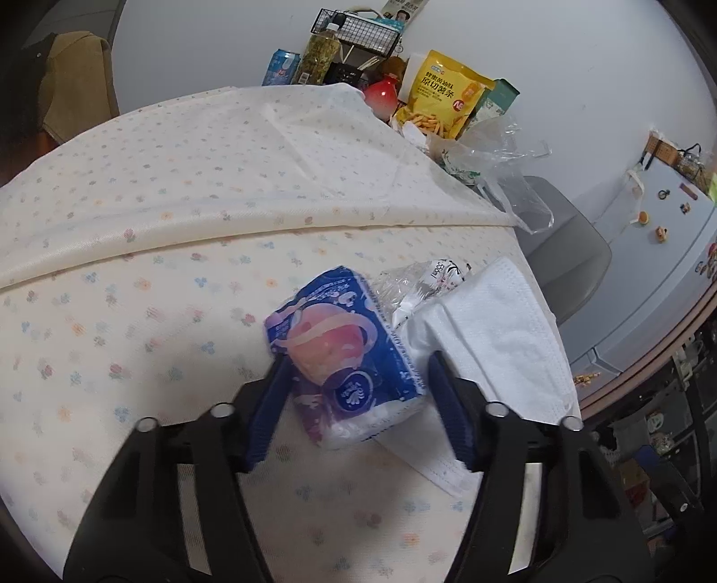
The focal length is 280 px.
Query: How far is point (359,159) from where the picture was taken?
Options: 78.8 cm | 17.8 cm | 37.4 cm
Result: 37.4 cm
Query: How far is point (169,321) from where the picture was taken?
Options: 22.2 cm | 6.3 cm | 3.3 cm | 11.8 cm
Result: 11.8 cm
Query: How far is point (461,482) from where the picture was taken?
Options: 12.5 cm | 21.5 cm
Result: 12.5 cm
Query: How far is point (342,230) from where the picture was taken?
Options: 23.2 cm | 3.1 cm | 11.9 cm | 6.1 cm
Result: 23.2 cm
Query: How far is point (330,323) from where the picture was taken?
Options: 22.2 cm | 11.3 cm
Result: 11.3 cm
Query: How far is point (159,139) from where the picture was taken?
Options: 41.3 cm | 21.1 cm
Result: 21.1 cm
